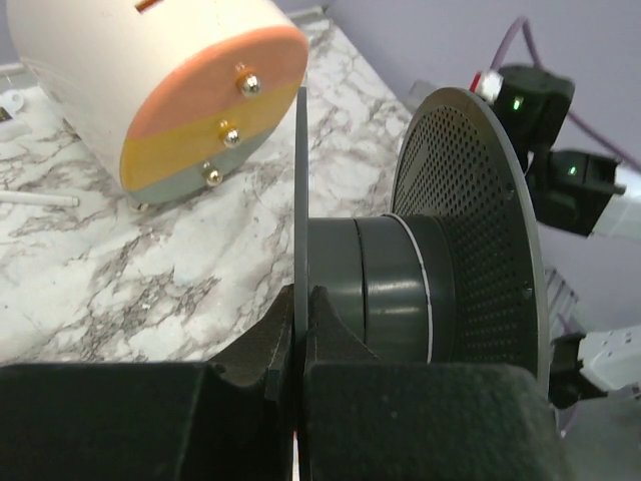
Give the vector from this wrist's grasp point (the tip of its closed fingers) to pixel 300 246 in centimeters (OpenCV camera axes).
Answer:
(0.1, -1.9, -4.3)

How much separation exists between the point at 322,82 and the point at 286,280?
408mm

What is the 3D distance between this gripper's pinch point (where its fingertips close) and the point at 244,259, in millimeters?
383

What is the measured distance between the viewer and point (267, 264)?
0.533 meters

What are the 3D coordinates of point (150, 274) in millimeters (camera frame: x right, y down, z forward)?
(-202, 33, 456)

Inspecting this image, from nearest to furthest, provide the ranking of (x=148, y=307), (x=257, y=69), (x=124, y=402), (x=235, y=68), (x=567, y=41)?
1. (x=124, y=402)
2. (x=235, y=68)
3. (x=257, y=69)
4. (x=148, y=307)
5. (x=567, y=41)

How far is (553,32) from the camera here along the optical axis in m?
0.634

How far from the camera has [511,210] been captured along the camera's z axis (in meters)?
0.133

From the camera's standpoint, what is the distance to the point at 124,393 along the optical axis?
0.104 ft

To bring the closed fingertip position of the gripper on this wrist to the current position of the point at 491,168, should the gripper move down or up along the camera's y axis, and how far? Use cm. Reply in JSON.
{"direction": "up", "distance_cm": 4.8}

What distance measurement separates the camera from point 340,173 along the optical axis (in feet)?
2.171

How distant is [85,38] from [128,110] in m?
0.067

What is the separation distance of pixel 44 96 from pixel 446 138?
20.09 inches

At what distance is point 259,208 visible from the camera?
1.841 feet

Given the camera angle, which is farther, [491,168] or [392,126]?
[392,126]

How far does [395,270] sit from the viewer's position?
162mm

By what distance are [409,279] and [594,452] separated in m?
0.753

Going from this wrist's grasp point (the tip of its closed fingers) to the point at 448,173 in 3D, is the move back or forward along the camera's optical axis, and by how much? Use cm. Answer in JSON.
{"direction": "forward", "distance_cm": 3.4}

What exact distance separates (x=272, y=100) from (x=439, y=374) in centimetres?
44.3

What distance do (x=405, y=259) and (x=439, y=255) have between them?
1.6cm

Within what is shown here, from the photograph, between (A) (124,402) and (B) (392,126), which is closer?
(A) (124,402)

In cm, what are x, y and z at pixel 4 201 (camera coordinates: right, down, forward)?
(-34.1, -4.6, 41.4)

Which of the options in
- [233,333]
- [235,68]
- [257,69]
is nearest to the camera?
[235,68]

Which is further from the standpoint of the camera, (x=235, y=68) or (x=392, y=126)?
(x=392, y=126)

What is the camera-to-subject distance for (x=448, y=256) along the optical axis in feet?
0.559

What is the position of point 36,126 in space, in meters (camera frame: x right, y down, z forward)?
(-0.340, -0.140, 0.459)

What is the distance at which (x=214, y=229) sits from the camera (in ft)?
1.691
